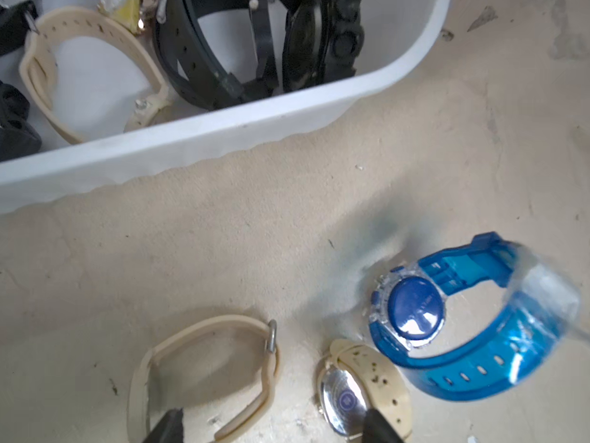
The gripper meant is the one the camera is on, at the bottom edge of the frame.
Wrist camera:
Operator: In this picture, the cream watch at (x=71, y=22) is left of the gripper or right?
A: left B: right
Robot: A
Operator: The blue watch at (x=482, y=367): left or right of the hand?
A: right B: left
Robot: A
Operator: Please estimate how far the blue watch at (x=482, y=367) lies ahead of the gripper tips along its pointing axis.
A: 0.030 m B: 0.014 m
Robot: B
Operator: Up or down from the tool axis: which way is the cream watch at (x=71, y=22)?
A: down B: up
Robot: B
